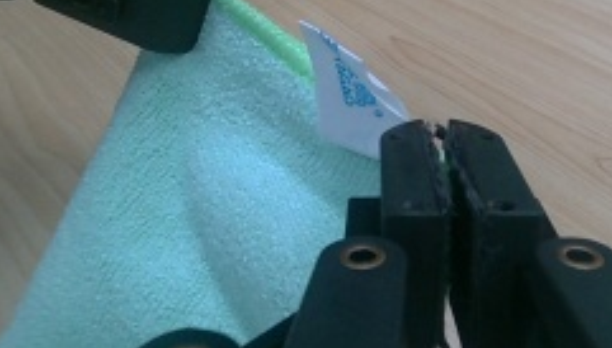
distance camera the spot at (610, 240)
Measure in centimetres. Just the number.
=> 18.5
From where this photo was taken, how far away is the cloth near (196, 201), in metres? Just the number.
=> 0.161
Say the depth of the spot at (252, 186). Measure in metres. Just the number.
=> 0.155
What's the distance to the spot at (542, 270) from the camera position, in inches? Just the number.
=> 2.5
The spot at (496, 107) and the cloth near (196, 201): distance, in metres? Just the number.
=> 0.144
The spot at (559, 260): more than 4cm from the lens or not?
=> Yes
